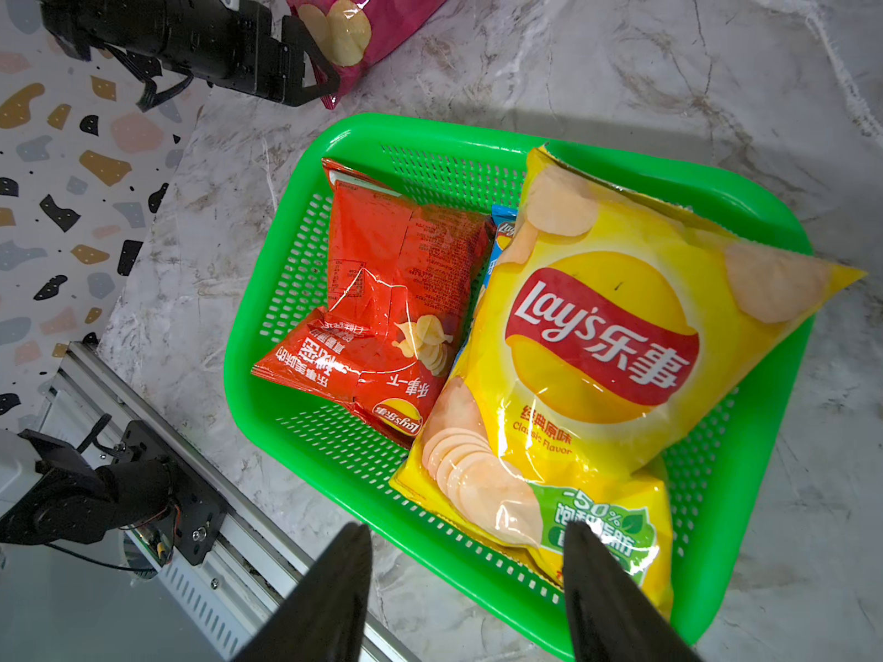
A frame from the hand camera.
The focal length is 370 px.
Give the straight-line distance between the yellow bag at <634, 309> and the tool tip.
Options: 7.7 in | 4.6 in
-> 4.6 in
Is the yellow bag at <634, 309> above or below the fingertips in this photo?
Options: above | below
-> above
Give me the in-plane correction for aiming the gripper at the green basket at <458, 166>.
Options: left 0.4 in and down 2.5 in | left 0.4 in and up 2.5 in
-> left 0.4 in and up 2.5 in
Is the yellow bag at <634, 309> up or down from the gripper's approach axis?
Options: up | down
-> up
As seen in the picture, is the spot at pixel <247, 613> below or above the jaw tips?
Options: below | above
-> below
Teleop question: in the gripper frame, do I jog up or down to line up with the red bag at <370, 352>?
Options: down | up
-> down
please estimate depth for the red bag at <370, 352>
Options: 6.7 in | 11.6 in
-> 11.6 in
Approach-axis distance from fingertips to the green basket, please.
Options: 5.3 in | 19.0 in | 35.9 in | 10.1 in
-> 10.1 in
